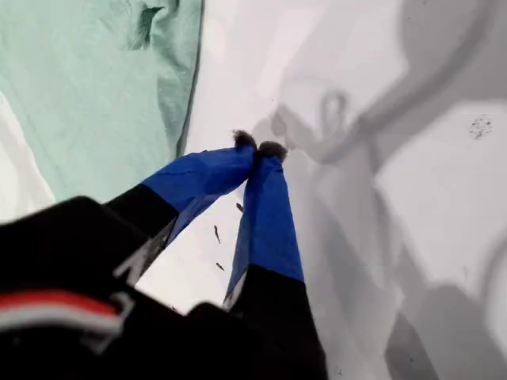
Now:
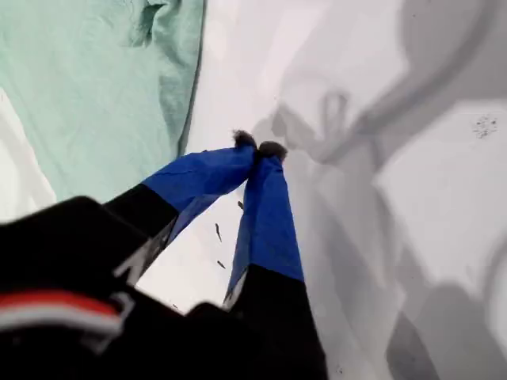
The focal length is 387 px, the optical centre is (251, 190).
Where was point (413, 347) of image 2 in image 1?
[412, 347]
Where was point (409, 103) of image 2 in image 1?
[407, 103]
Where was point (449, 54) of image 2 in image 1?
[446, 55]
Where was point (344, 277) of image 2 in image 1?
[343, 278]
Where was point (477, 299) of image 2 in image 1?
[475, 300]
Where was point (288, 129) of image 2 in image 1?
[288, 129]
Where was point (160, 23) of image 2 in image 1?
[158, 26]
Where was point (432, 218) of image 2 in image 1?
[431, 219]
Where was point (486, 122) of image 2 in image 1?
[481, 123]
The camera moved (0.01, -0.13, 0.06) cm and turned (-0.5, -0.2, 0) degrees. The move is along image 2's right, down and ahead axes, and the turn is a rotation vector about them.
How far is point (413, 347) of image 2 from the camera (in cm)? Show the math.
In image 1: (412, 347)
Lens distortion: small
Corrected for the turn = (412, 347) rotated by (0.5, 0.2, 0) degrees = (413, 343)
Shift in y = 343 − 347 = -4 px, too small to triangulate
Estimated depth ≈ 17.9 cm
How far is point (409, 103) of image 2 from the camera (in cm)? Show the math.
In image 1: (407, 103)
Lens distortion: small
Corrected for the turn = (407, 103) rotated by (0.5, 0.2, 0) degrees = (409, 99)
Shift in y = 99 − 103 = -4 px, too small to triangulate
Estimated depth ≈ 14.1 cm
